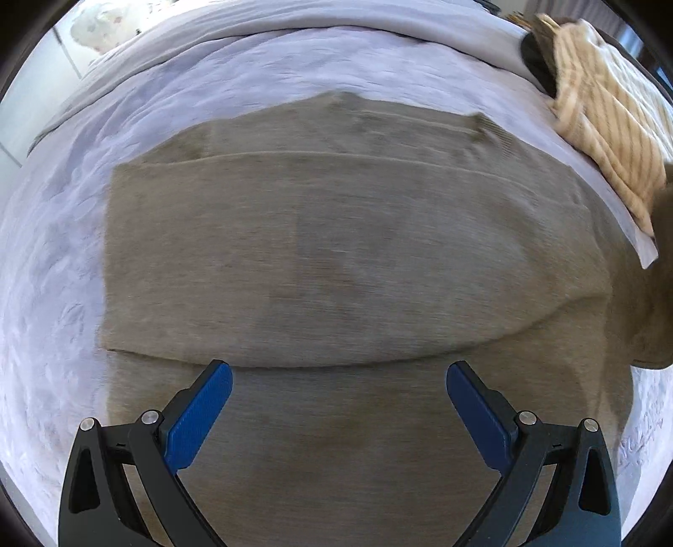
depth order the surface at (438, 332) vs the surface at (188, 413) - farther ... The surface at (438, 332)
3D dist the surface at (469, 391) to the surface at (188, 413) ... 3.9 in
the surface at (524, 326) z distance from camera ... 4.9 in
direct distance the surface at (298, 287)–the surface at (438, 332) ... 3.0 in
